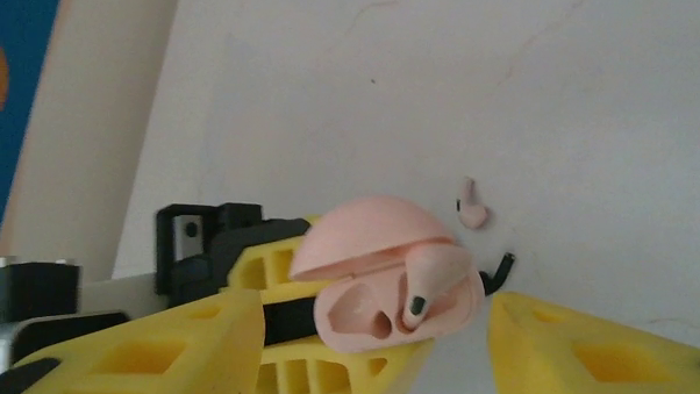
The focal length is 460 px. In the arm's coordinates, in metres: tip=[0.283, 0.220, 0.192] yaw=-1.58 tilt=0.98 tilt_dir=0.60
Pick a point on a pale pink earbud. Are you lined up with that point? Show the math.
Pale pink earbud: pixel (435, 265)
Spot straight below the gripper: (448, 307)
Error right in the image ≈ -0.001 m
Error up in the image ≈ 0.010 m
Image right, in the arm's axes = (cos(yaw), sin(yaw)) = (cos(-1.58), sin(-1.58)) = (-0.009, -1.000)
Image up, in the arm's axes = (-sin(yaw), cos(yaw)) = (1.000, -0.009)
Move = error right * image right + error up * image up = -0.001 * (-0.009, -1.000) + 0.010 * (1.000, -0.009) = (0.010, 0.001) m
Goal = tip + move = (0.283, 0.220) + (0.010, 0.001) = (0.293, 0.221) m
Length of the move = sqrt(0.010^2 + 0.001^2) = 0.010 m
Lined up (within 0.02 m)? 0.010 < 0.02, so yes
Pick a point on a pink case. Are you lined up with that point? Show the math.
Pink case: pixel (357, 244)
Spot straight below the gripper: (448, 307)
Error right in the image ≈ -0.016 m
Error up in the image ≈ 0.015 m
Image right, in the arm's axes = (cos(yaw), sin(yaw)) = (cos(-1.58), sin(-1.58)) = (-0.009, -1.000)
Image up, in the arm's axes = (-sin(yaw), cos(yaw)) = (1.000, -0.009)
Move = error right * image right + error up * image up = -0.016 * (-0.009, -1.000) + 0.015 * (1.000, -0.009) = (0.015, 0.016) m
Goal = tip + move = (0.283, 0.220) + (0.015, 0.016) = (0.298, 0.236) m
Length of the move = sqrt(0.015^2 + 0.016^2) = 0.022 m
Lined up (within 0.02 m)? 0.022 >= 0.02, so no
